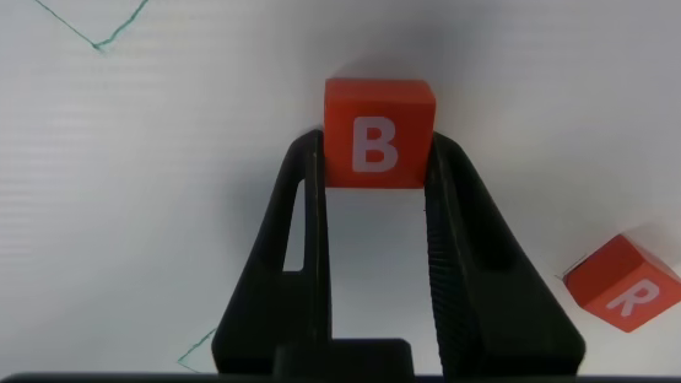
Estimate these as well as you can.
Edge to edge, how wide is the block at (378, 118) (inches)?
Approximately 1.2 inches

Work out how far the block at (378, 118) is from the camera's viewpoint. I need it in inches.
Approximately 4.2 inches

